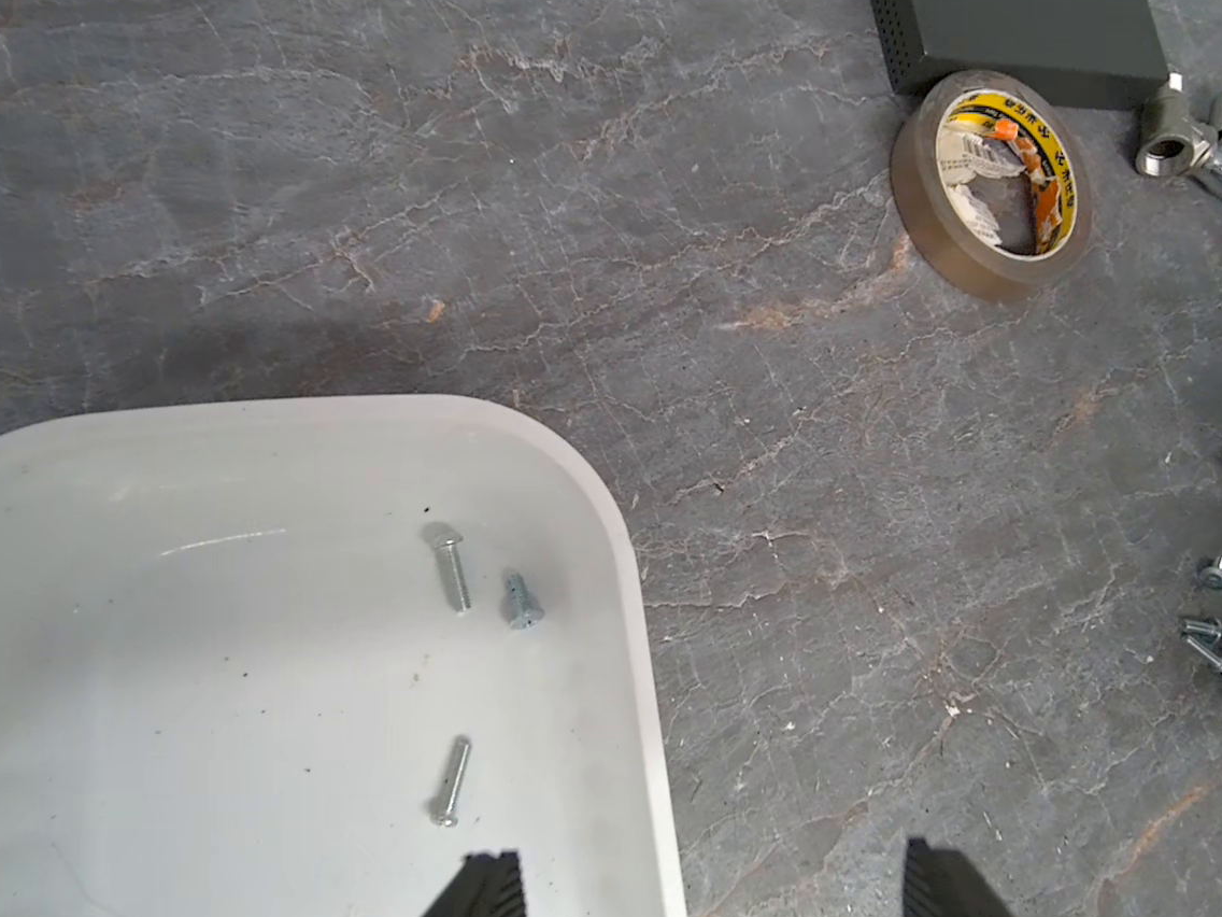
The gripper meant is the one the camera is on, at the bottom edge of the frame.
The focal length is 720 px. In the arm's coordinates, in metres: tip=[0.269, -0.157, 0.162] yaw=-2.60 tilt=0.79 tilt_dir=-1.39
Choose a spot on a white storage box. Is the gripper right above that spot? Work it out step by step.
White storage box: at (109, 701)
Going straight down, the gripper lands at: (548, 783)
Error right in the image ≈ -0.120 m
Error up in the image ≈ 0.024 m
Image right, in the arm's axes = (cos(yaw), sin(yaw)) = (cos(-2.60), sin(-2.60)) = (-0.857, -0.516)
Image up, in the arm's axes = (-sin(yaw), cos(yaw)) = (0.516, -0.857)
Move = error right * image right + error up * image up = -0.120 * (-0.857, -0.516) + 0.024 * (0.516, -0.857) = (0.115, 0.041) m
Target = tip + move = (0.269, -0.157) + (0.115, 0.041) = (0.384, -0.116) m
Distance to move = sqrt(0.115^2 + 0.041^2) = 0.122 m
Lined up (within 0.02 m)? 0.122 >= 0.02, so no
